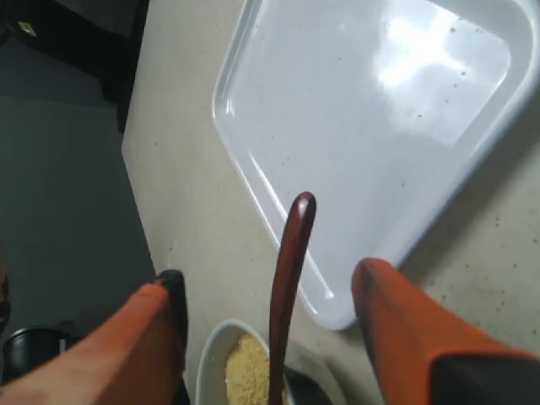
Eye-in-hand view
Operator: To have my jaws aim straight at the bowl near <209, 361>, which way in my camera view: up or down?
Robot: Down.
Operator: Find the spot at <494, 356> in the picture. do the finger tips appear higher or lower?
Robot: Higher.
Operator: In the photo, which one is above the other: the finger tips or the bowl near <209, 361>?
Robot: The finger tips.
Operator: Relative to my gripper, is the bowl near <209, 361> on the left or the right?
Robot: Left.
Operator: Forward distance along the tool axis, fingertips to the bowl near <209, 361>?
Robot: 11.4 cm.
